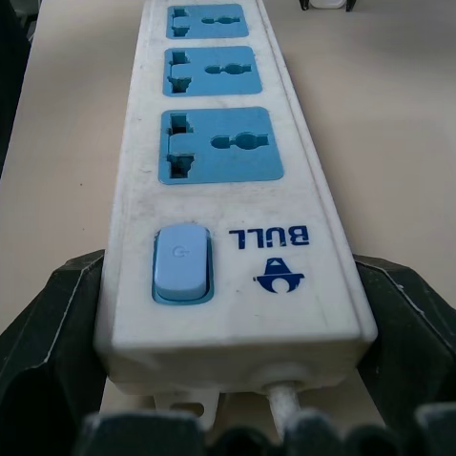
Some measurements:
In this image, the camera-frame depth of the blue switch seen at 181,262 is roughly 7.6 centimetres.
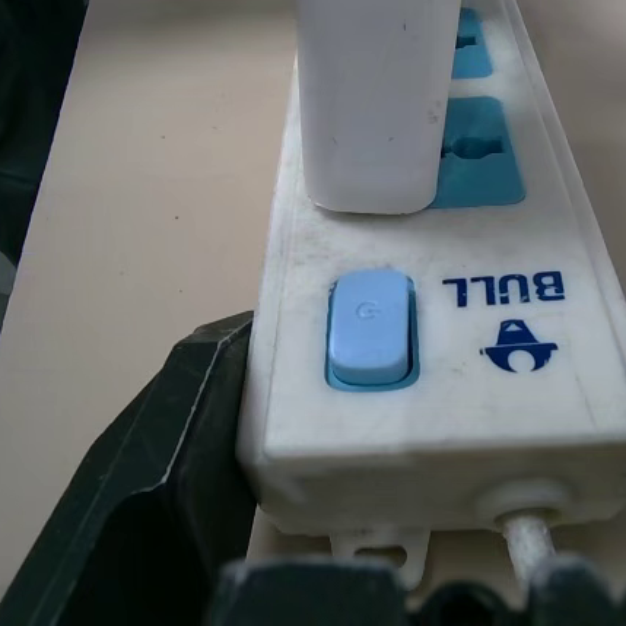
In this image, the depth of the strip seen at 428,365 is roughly 7.9 centimetres.
